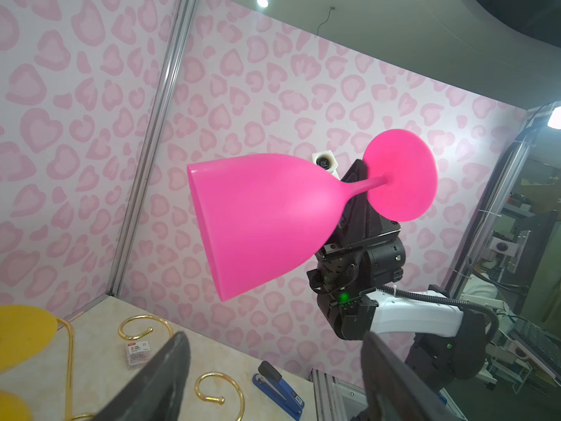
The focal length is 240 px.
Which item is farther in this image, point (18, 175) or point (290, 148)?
point (290, 148)

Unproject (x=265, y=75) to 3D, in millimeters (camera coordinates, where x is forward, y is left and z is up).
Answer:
(716, 48, 383)

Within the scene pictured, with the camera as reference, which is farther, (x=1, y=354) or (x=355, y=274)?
(x=355, y=274)

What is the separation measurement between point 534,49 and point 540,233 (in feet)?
7.571

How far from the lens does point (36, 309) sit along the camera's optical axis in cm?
21.8

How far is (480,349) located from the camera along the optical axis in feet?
1.229

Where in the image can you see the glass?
[265, 218]

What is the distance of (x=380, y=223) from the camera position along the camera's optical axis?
262mm

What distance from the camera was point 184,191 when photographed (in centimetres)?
76.3

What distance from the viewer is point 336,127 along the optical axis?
0.732 metres

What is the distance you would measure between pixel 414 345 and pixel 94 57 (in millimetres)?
809

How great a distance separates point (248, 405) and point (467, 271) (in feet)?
2.323

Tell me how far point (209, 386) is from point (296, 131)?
705 millimetres

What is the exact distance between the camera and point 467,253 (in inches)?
28.10

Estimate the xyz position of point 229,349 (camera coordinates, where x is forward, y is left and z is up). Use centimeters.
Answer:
(73.4, 16.2, -40.8)

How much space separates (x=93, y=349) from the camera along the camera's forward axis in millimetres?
564

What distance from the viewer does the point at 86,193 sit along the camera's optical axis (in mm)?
571

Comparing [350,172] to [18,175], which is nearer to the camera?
[350,172]
